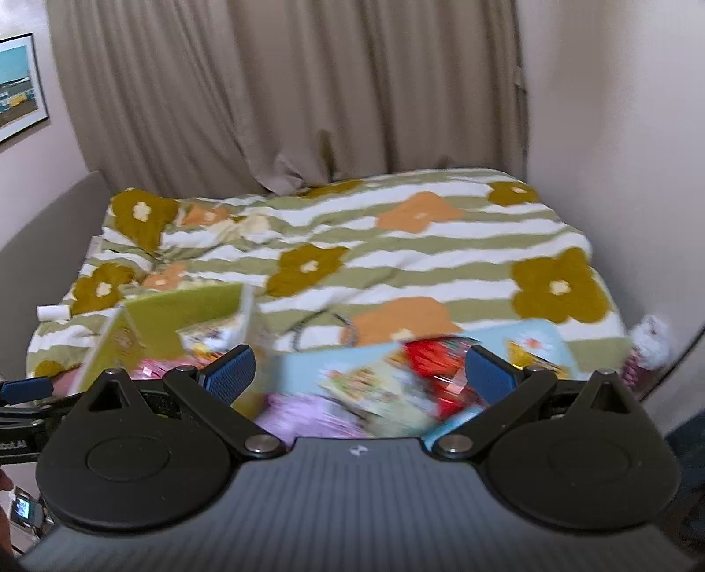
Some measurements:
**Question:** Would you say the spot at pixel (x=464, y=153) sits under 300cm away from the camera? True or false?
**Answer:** True

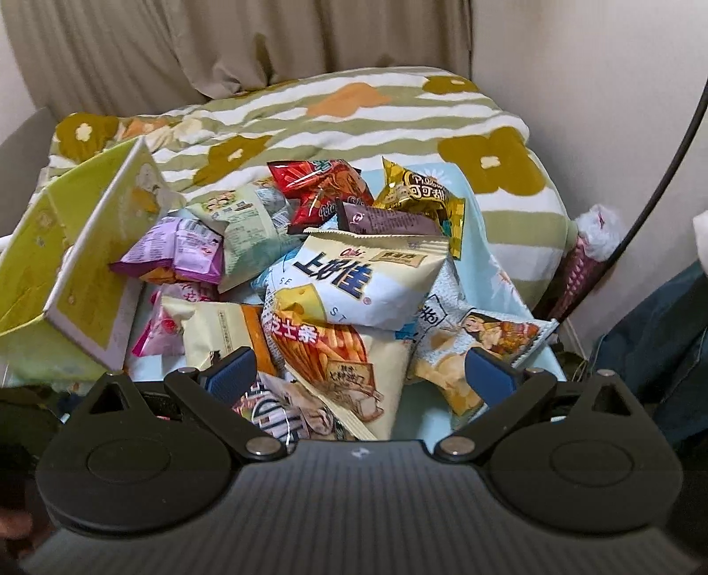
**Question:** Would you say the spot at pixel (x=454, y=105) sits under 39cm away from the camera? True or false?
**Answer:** False

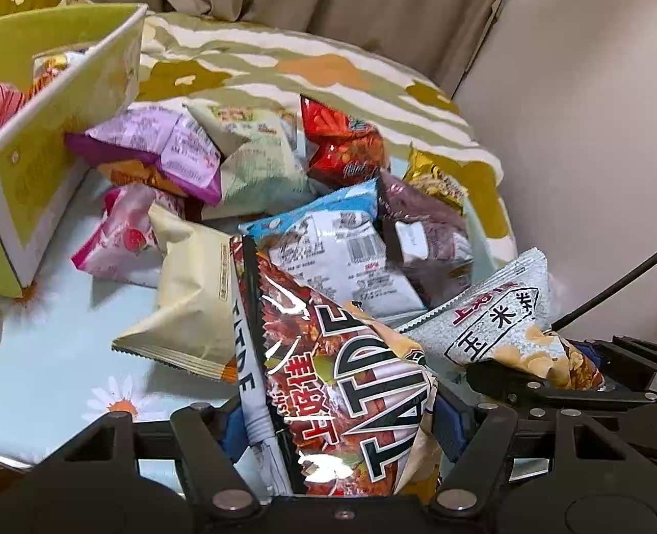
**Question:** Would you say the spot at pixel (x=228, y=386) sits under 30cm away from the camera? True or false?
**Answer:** True

